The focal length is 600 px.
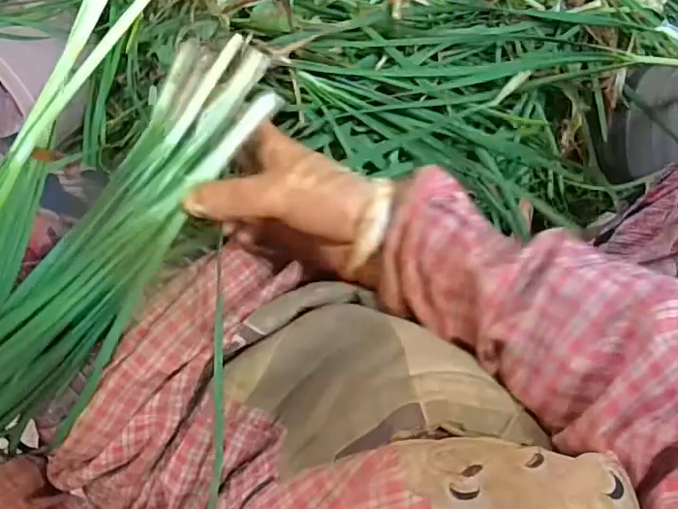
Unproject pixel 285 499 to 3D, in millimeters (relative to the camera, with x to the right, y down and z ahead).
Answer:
(-22, 114, 263)

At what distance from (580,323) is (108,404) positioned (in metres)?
0.26

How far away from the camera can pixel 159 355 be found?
31.9cm

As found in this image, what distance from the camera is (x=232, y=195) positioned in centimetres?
30.5

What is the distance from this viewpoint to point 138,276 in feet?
1.01

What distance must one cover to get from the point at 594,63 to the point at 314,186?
29.1cm

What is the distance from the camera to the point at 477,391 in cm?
28.5

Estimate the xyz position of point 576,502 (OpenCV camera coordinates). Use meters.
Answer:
(0.092, 0.086, 0.195)

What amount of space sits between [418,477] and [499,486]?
0.03 meters

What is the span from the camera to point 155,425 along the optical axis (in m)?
0.32

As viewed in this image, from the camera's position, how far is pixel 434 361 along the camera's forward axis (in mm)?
290

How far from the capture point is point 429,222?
311mm

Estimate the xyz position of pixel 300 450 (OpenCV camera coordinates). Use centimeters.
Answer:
(-1.8, 10.0, 29.6)

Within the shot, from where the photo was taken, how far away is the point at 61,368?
305 mm

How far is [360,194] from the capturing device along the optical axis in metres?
0.32
